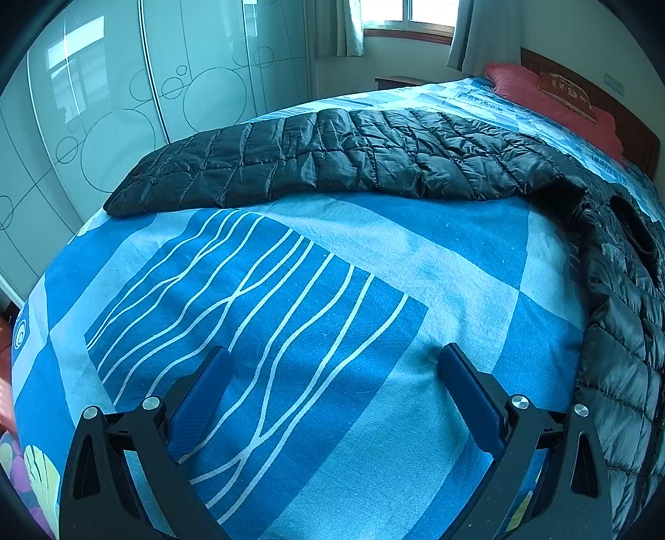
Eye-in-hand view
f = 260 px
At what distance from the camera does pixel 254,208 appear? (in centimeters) The depth is 17.7 cm.
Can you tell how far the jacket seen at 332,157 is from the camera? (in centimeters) Depth: 19.2 cm.
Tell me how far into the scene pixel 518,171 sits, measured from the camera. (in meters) Estimated at 0.172 m.
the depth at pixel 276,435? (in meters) Roughly 0.085 m from the viewpoint.
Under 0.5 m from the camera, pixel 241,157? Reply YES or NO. YES
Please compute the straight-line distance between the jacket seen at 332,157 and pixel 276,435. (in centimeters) It's about 19.1 cm.
